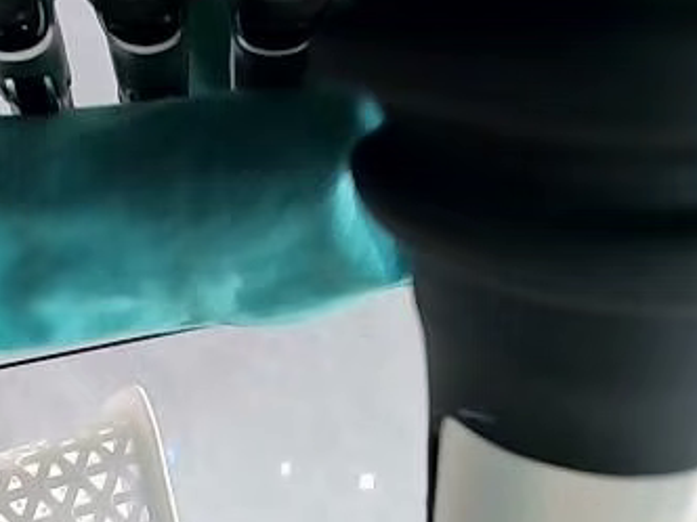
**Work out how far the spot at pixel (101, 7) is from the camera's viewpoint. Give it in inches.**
I'd estimate 4.2in.

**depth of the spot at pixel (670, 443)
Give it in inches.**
That's 2.8in.

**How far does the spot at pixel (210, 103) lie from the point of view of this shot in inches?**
The spot at pixel (210, 103) sits about 5.1in away.

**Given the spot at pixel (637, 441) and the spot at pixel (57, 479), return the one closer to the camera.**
That's the spot at pixel (637, 441).

